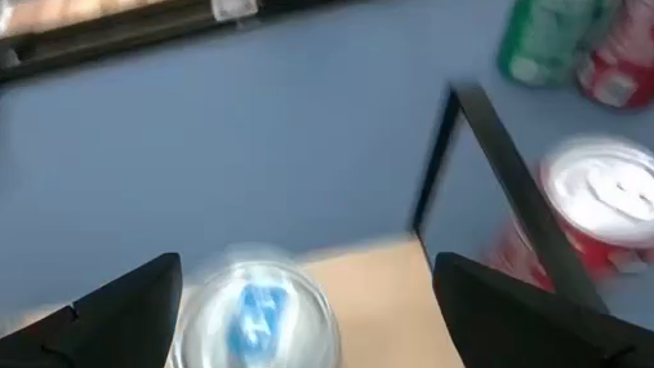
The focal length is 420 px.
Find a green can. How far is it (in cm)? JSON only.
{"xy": [568, 0], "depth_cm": 30.8}
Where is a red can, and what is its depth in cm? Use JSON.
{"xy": [628, 70], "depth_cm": 32.1}
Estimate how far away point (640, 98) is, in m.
0.330
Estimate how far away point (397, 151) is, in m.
0.369
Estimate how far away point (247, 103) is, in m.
0.433
